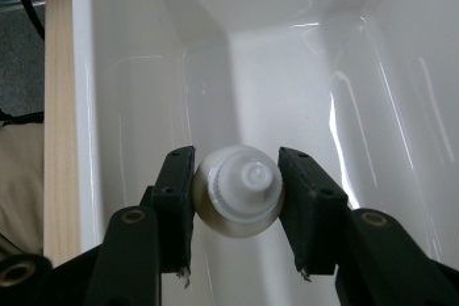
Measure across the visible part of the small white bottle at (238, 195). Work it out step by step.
Actual span ≈ 2.8 cm
Endpoints: (238, 145), (238, 238)
Span in pixels = 238 − 145 = 93 px
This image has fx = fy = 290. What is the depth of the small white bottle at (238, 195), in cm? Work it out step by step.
Depth = focal length × actual span / span in pixels = 290 × 2.8 / 93 = 8.7 cm
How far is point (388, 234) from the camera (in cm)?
6.2
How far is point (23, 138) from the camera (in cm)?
32.8
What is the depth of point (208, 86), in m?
0.22
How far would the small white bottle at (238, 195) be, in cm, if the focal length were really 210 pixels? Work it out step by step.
Depth = focal length × actual span / span in pixels = 210 × 2.8 / 93 = 6.3 cm
